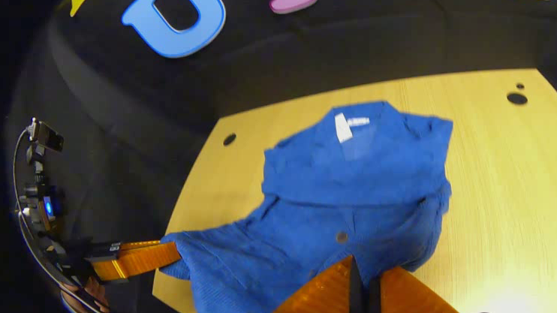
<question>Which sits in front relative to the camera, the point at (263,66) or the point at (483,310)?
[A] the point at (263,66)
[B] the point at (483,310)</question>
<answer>B</answer>
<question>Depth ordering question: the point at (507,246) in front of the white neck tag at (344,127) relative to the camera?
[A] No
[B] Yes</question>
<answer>B</answer>
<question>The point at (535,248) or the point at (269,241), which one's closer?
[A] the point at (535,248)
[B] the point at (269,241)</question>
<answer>A</answer>
